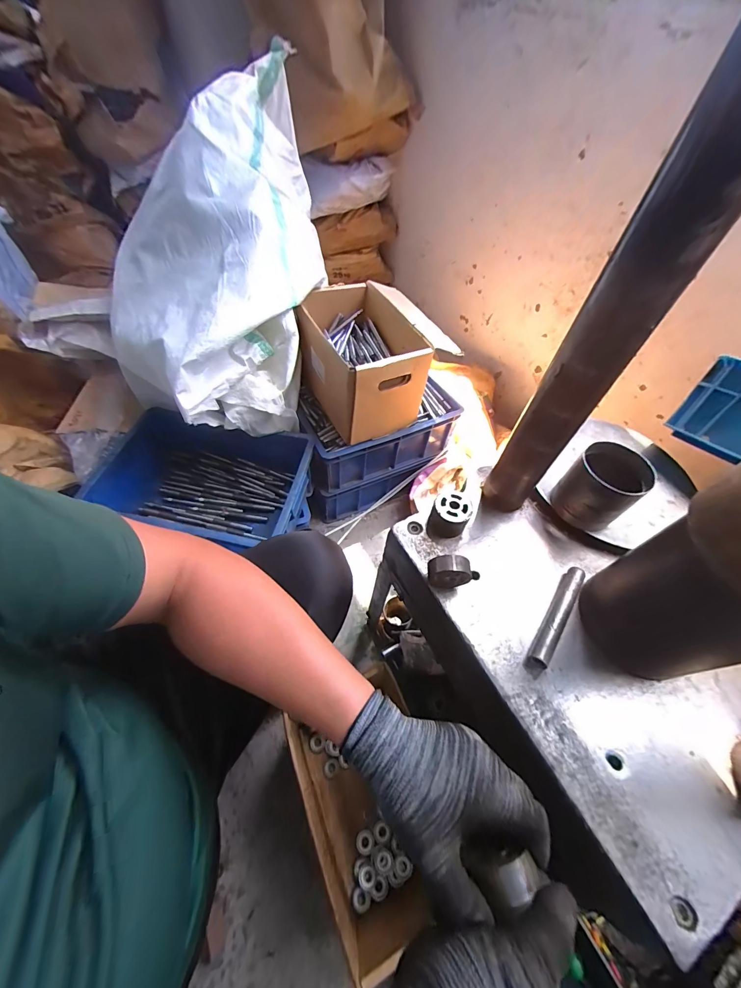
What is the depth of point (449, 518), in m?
0.46
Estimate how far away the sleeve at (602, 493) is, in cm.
48.4
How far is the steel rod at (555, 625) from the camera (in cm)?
43.3
